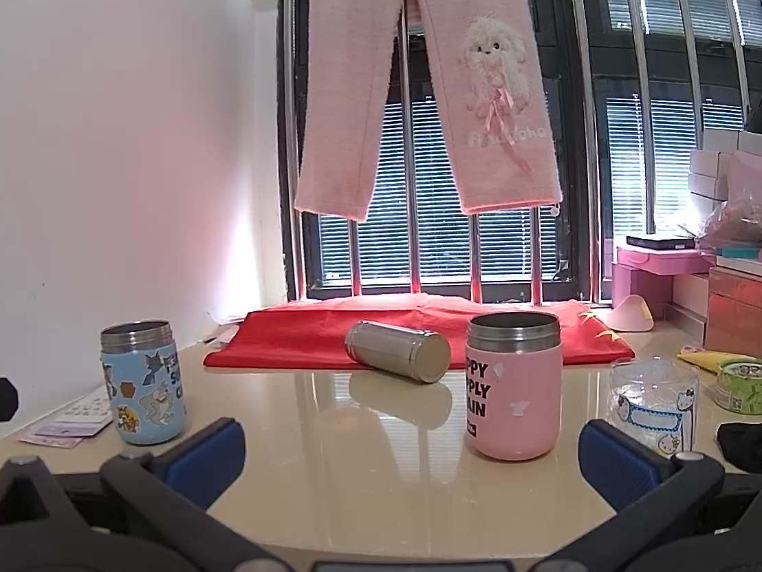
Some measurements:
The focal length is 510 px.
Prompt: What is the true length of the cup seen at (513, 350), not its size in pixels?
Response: That's around 13.0 centimetres.

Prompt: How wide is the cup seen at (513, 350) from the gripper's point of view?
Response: I'd put it at 7.8 centimetres.

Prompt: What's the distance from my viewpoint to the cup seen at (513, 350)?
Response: Depth: 39.2 centimetres.

